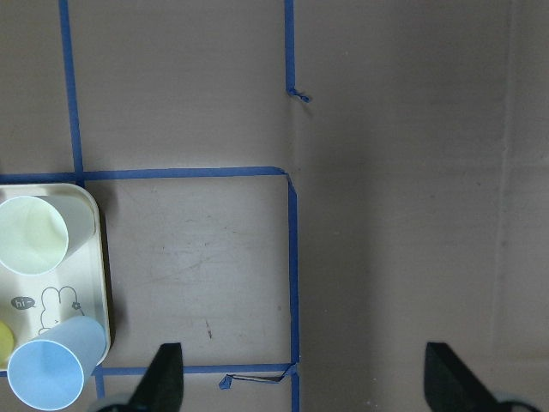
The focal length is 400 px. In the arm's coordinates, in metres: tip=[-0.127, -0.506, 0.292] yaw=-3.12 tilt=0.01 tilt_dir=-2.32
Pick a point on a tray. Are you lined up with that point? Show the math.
Tray: at (35, 302)
Spot straight below the gripper: (287, 230)
Offset right in the picture ≈ -0.301 m
Offset up in the picture ≈ -0.083 m
Picture right, in the arm's axes = (cos(yaw), sin(yaw)) = (cos(-3.12), sin(-3.12)) = (-1.000, -0.022)
Picture up, in the arm's axes = (-sin(yaw), cos(yaw)) = (0.022, -1.000)
Move = offset right × picture right + offset up × picture up = -0.301 × (-1.000, -0.022) + (-0.083) × (0.022, -1.000) = (0.299, 0.090) m
Target = tip + move = (-0.127, -0.506) + (0.299, 0.090) = (0.172, -0.416) m
Length of the move = √(0.299² + 0.090²) = 0.312 m
Lined up (within 0.02 m)? 0.312 ≥ 0.02, so no
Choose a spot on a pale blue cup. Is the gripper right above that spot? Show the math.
Pale blue cup: at (50, 368)
Spot straight below the gripper: (287, 230)
Offset right in the picture ≈ -0.267 m
Offset up in the picture ≈ -0.145 m
Picture right, in the arm's axes = (cos(yaw), sin(yaw)) = (cos(-3.12), sin(-3.12)) = (-1.000, -0.022)
Picture up, in the arm's axes = (-sin(yaw), cos(yaw)) = (0.022, -1.000)
Move = offset right × picture right + offset up × picture up = -0.267 × (-1.000, -0.022) + (-0.145) × (0.022, -1.000) = (0.264, 0.151) m
Target = tip + move = (-0.127, -0.506) + (0.264, 0.151) = (0.137, -0.355) m
Length of the move = √(0.264² + 0.151²) = 0.304 m
Lined up (within 0.02 m)? 0.304 ≥ 0.02, so no
